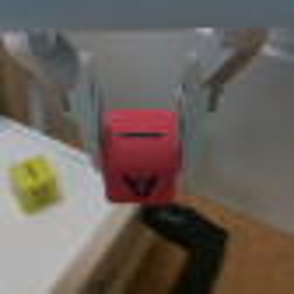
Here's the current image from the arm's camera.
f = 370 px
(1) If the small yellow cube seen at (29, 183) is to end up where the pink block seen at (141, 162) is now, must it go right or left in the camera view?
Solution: right
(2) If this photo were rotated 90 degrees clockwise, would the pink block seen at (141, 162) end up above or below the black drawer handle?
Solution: above
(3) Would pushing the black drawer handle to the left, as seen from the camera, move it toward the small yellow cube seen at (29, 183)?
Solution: yes
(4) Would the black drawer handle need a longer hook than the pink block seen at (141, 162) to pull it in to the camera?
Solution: yes
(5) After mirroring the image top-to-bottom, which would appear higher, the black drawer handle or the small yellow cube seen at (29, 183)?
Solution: the black drawer handle
